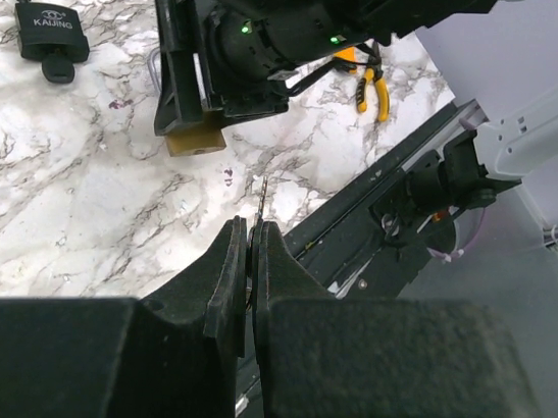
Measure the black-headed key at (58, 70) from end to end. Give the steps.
Actual span: about 2.8 cm
Opposite edges: (58, 53), (58, 83)
Span in pixels = 83 - 53 = 30 px
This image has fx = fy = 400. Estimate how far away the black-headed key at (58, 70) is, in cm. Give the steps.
Distance from the camera = focal length * actual span / span in pixels = 400 * 2.8 / 30 = 37.3 cm
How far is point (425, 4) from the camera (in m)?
0.185
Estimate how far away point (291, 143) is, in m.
0.502
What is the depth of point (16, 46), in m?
0.365
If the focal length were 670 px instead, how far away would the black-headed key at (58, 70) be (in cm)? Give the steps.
Distance from the camera = focal length * actual span / span in pixels = 670 * 2.8 / 30 = 62.5 cm
